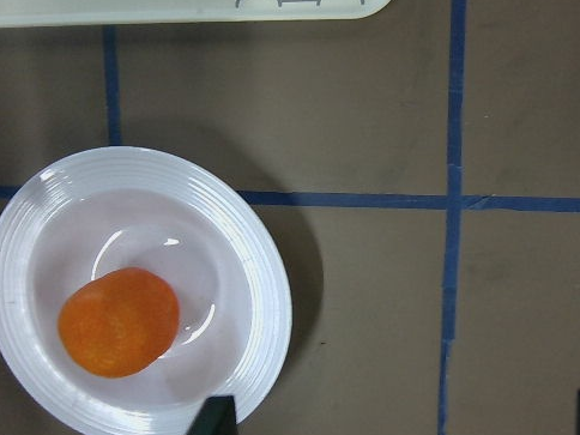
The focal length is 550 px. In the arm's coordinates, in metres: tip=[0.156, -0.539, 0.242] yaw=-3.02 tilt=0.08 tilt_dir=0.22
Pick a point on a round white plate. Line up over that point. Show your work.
Round white plate: pixel (104, 210)
Going straight down, the gripper lands at: (407, 250)
Gap right in the picture: about -0.215 m
Gap up in the picture: about 0.032 m
Picture right, in the arm's axes = (cos(yaw), sin(yaw)) = (cos(-3.02), sin(-3.02)) = (-0.993, -0.121)
Picture up, in the arm's axes = (-sin(yaw), cos(yaw)) = (0.121, -0.993)
Move = gap right * picture right + gap up * picture up = -0.215 * (-0.993, -0.121) + 0.032 * (0.121, -0.993) = (0.217, -0.006) m
Goal = tip + move = (0.156, -0.539) + (0.217, -0.006) = (0.373, -0.545) m
Length of the move = sqrt(0.217^2 + (-0.006)^2) = 0.217 m
Lined up before the move (within 0.02 m)? 0.217 >= 0.02, so no
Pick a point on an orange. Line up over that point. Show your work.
Orange: pixel (118, 322)
Going straight down, the gripper lands at: (407, 250)
Gap right in the picture: about -0.185 m
Gap up in the picture: about -0.035 m
Picture right, in the arm's axes = (cos(yaw), sin(yaw)) = (cos(-3.02), sin(-3.02)) = (-0.993, -0.121)
Picture up, in the arm's axes = (-sin(yaw), cos(yaw)) = (0.121, -0.993)
Move = gap right * picture right + gap up * picture up = -0.185 * (-0.993, -0.121) + (-0.035) * (0.121, -0.993) = (0.179, 0.057) m
Goal = tip + move = (0.156, -0.539) + (0.179, 0.057) = (0.335, -0.482) m
Length of the move = sqrt(0.179^2 + 0.057^2) = 0.188 m
Lined up before the move (within 0.02 m)? 0.188 >= 0.02, so no
